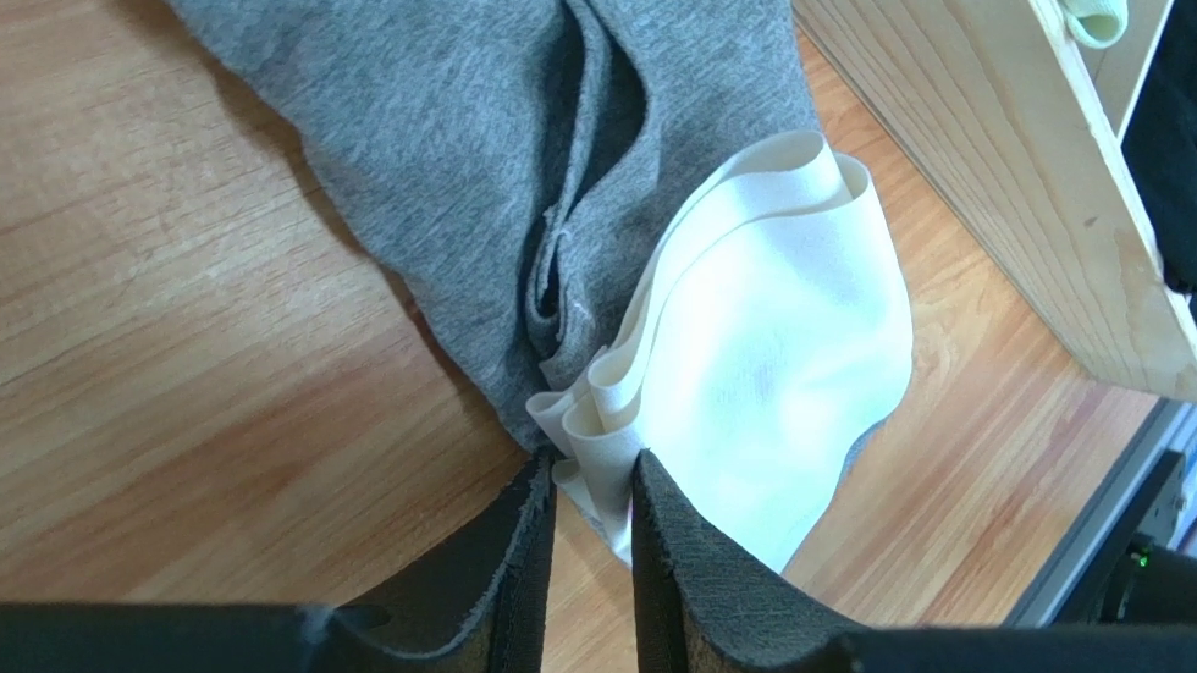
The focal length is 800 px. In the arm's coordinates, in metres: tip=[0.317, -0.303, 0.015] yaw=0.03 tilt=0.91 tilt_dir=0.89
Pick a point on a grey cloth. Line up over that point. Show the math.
Grey cloth: pixel (519, 70)
Going straight down, the gripper lands at: (560, 457)
Error right in the image ≈ -0.018 m
Error up in the image ≈ 0.070 m
Image right, in the arm's axes = (cos(yaw), sin(yaw)) = (cos(0.03), sin(0.03)) = (1.000, 0.030)
Image up, in the arm's axes = (-sin(yaw), cos(yaw)) = (-0.030, 1.000)
Move = error right * image right + error up * image up = -0.018 * (1.000, 0.030) + 0.070 * (-0.030, 1.000) = (-0.020, 0.069) m
New position = tip + move = (0.317, -0.303) + (-0.020, 0.069) = (0.297, -0.234) m
Length of the move = sqrt((-0.020)^2 + 0.069^2) = 0.072 m
Lined up before the move (within 0.02 m)? 0.072 >= 0.02, so no
